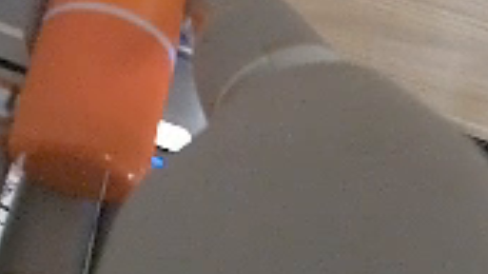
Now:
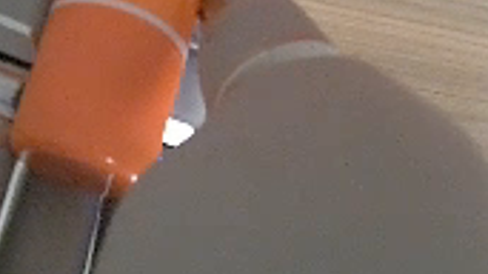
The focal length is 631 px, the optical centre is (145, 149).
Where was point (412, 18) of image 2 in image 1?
out of view
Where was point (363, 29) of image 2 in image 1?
out of view
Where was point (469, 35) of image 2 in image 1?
out of view
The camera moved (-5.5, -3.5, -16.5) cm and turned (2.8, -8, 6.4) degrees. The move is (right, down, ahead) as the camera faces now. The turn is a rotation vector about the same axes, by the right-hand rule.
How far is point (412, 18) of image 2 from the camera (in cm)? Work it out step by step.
Match in image 1: out of view, so can't triangulate
Estimated depth ≈ 39.2 cm
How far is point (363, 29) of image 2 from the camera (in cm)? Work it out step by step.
Match in image 1: out of view, so can't triangulate
Estimated depth ≈ 41.8 cm
